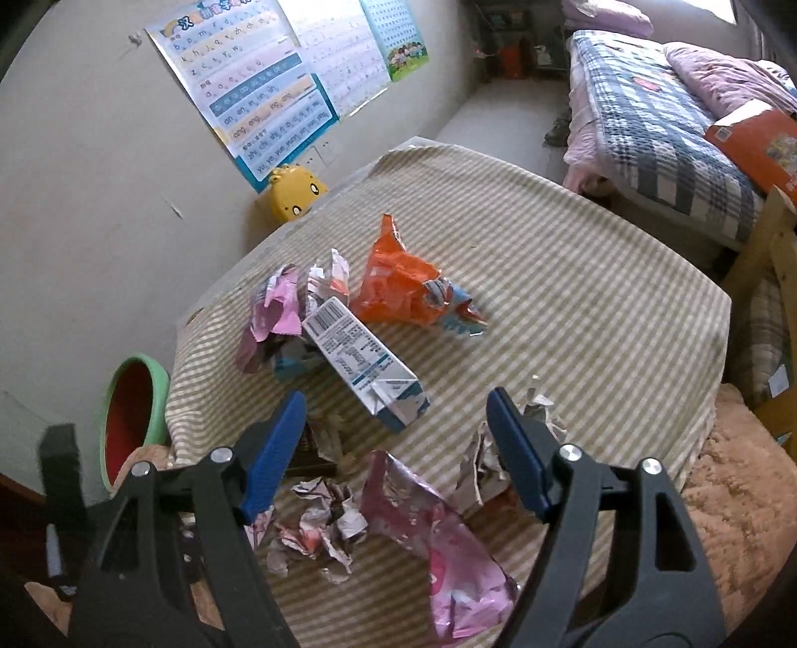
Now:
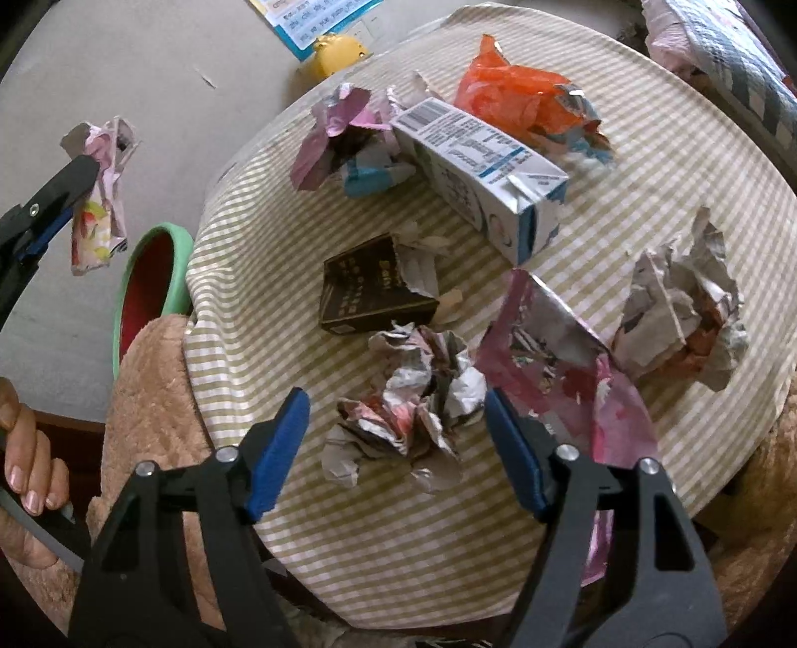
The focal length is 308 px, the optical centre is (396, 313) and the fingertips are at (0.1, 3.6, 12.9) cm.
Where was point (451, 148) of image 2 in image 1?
[338, 356]
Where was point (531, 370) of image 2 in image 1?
[403, 509]
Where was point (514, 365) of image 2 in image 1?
[392, 505]
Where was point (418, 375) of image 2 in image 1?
[321, 512]
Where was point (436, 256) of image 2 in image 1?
[338, 429]
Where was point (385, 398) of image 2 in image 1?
[301, 525]
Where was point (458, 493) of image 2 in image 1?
[365, 585]
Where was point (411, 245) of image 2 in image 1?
[320, 420]
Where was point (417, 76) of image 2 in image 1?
[333, 256]
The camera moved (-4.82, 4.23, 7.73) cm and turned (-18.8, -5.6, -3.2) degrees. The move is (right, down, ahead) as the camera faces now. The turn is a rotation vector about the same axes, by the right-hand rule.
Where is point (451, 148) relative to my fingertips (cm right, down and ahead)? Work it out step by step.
Same point in image 1: (338, 356)
Lens distortion: too large to triangulate
Estimated depth ≈ 13.9 cm
Right of the camera ≈ 2.8 cm
Down from the camera ≈ -8.4 cm
From the fingertips = (right, down, depth) − fingertips = (2.8, -8.4, 13.9) − (0.1, 3.6, 12.9) = (2.7, -12.0, 1.0) cm
Between the fingers? no
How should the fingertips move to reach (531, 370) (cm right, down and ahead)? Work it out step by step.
Same point in image 1: (403, 509)
Lens distortion: too large to triangulate
Estimated depth ≈ 13.5 cm
Right of the camera ≈ 6.4 cm
Down from the camera ≈ 2.7 cm
From the fingertips = (right, down, depth) − fingertips = (6.4, 2.7, 13.5) − (0.1, 3.6, 12.9) = (6.3, -0.9, 0.6) cm
Between the fingers? no
